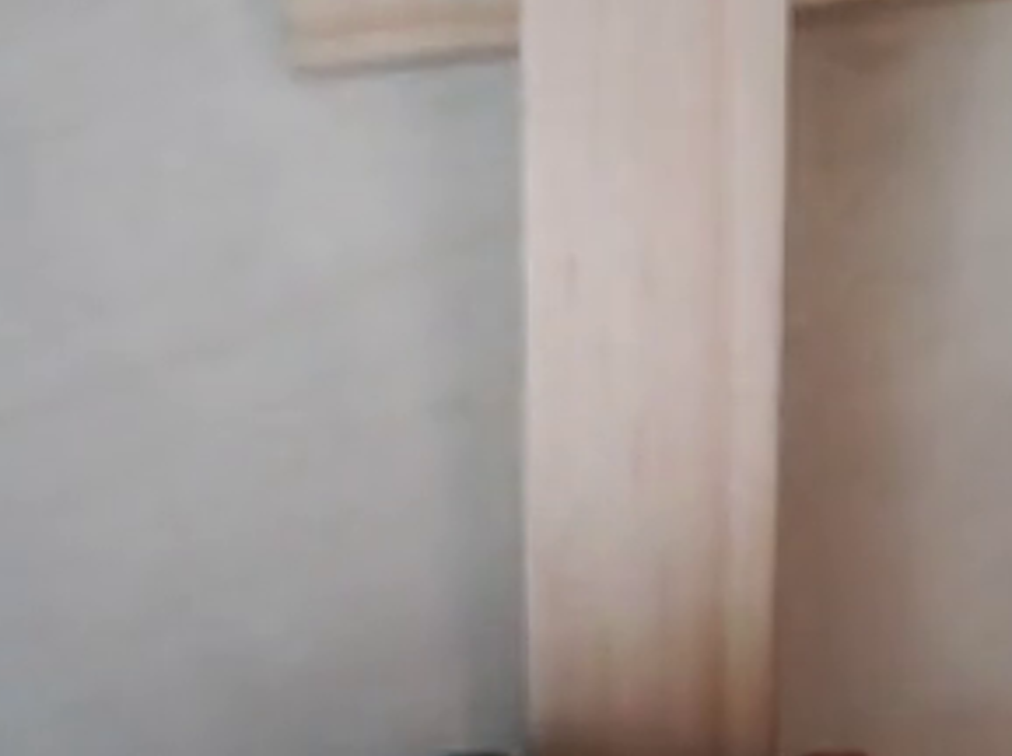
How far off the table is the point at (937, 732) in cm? 0.0 centimetres
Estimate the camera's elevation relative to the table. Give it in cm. 13.0 centimetres
